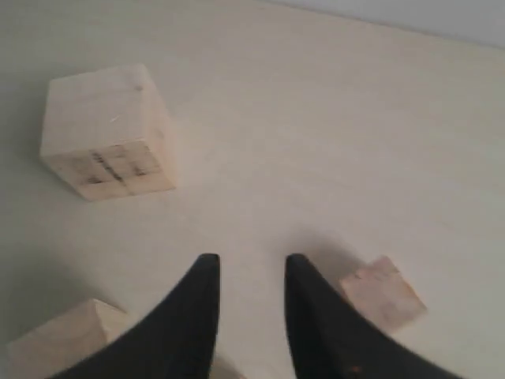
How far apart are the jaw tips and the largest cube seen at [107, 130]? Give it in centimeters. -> approximately 21 centimeters
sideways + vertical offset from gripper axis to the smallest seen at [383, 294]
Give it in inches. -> right by 3 inches, down by 3 inches
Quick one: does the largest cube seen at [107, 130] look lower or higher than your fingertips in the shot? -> higher
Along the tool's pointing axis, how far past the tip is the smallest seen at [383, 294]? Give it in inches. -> approximately 4 inches
